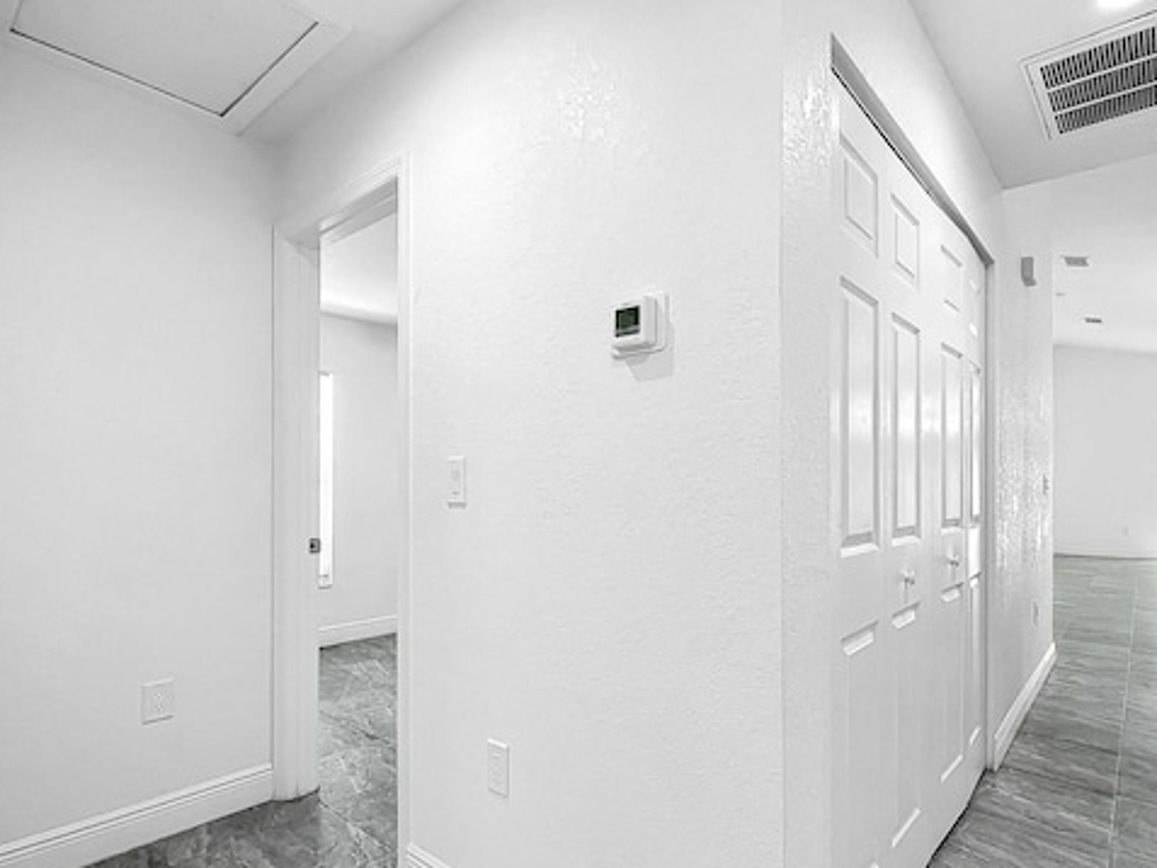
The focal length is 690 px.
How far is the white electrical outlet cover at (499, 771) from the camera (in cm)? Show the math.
Edge pixels: (498, 740), (498, 796)
Actual size ≈ 13.9 cm
Apparent size = 796 − 740 = 56 px
Depth = focal length × actual size ÷ apparent size = 690 × 13.9 ÷ 56 = 171.3 cm
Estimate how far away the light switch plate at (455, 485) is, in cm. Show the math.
Edge pixels: (456, 456), (456, 508)
Actual size ≈ 13.9 cm
Apparent size = 508 − 456 = 52 px
Depth = focal length × actual size ÷ apparent size = 690 × 13.9 ÷ 52 = 184.4 cm
